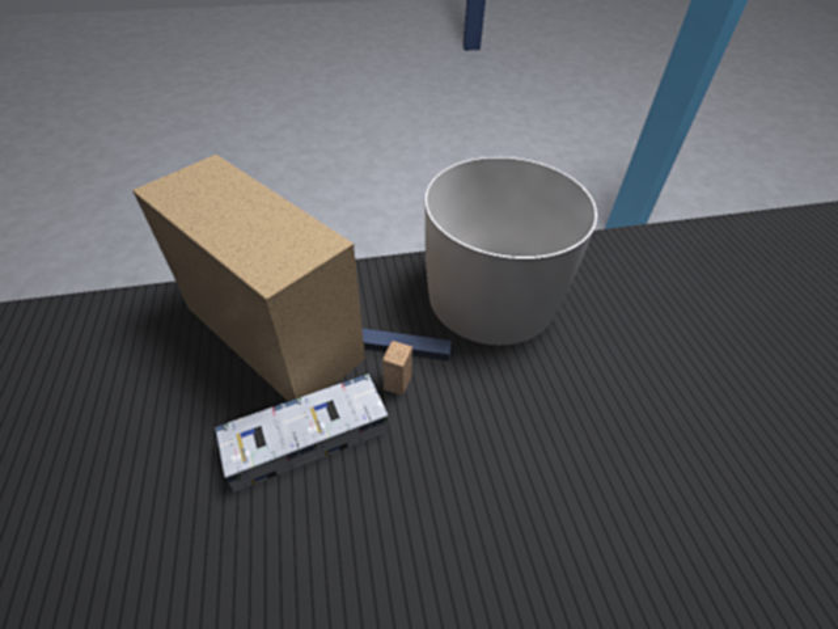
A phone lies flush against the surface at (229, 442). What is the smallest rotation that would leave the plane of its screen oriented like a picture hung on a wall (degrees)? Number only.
90
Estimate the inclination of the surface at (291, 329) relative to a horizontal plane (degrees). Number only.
90
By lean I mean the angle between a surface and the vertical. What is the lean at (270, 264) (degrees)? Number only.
90
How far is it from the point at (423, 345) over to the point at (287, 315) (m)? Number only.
0.19
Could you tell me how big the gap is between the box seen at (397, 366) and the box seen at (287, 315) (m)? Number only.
0.04
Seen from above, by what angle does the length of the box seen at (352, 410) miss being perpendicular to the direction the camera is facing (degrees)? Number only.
25
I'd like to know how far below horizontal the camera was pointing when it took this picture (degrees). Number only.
48
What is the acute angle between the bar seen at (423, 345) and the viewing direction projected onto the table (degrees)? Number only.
82
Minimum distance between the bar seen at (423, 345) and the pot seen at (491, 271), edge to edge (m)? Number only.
0.02
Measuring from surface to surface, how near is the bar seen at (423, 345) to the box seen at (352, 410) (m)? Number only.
0.06
